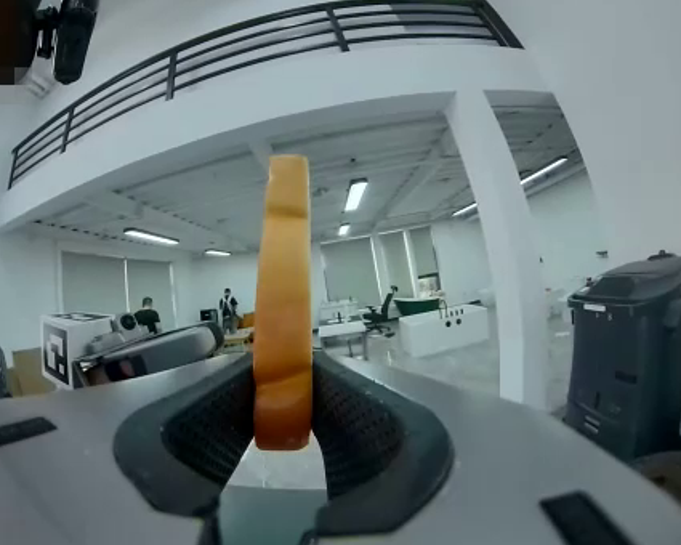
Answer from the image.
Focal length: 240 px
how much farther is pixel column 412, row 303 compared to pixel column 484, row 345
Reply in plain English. Taking pixel column 484, row 345 as the reference, pixel column 412, row 303 is farther away by 2.54 metres.
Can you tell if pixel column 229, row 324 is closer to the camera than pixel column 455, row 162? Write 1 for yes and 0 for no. 0
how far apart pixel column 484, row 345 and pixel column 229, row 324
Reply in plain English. A string stretched from pixel column 484, row 345 to pixel column 229, row 324 would measure 5.95 metres.
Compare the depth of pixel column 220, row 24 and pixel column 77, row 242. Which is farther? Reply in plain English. Between pixel column 77, row 242 and pixel column 220, row 24, the one that lies farther from the camera is pixel column 77, row 242.
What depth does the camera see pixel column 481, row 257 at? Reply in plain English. The camera is separated from pixel column 481, row 257 by 7.19 metres.
